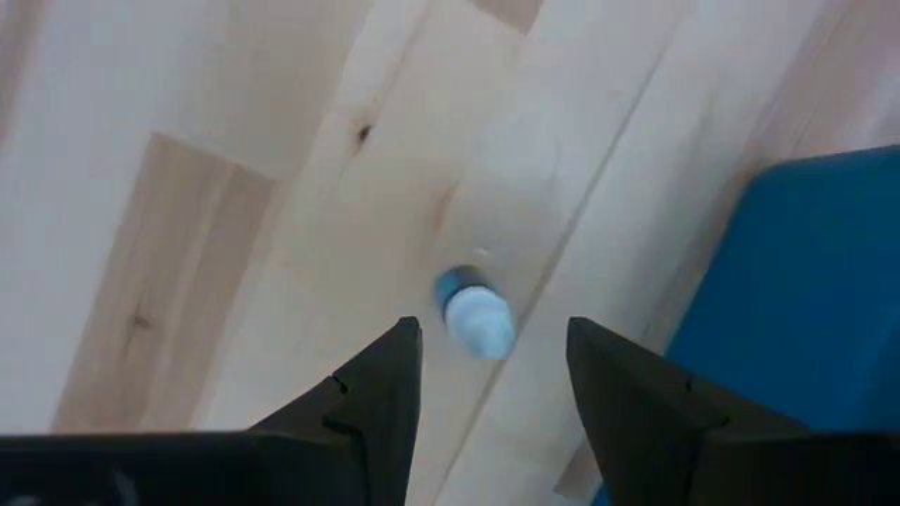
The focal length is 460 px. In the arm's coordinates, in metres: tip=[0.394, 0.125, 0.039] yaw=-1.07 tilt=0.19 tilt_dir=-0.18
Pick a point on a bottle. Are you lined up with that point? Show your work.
Bottle: pixel (476, 316)
Spot straight below the gripper: (478, 305)
Error right in the picture ≈ -0.001 m
Error up in the picture ≈ -0.003 m
Picture right, in the arm's axes = (cos(yaw), sin(yaw)) = (cos(-1.07), sin(-1.07)) = (0.480, -0.877)
Picture up, in the arm's axes = (-sin(yaw), cos(yaw)) = (0.877, 0.480)
Move = error right * picture right + error up * picture up = -0.001 * (0.480, -0.877) + (-0.003) * (0.877, 0.480) = (-0.003, -0.001) m
Target = tip + move = (0.394, 0.125) + (-0.003, -0.001) = (0.391, 0.124) m
Distance to move = sqrt((-0.003)^2 + (-0.001)^2) = 0.003 m
Lined up (within 0.02 m)? 0.003 < 0.02, so yes
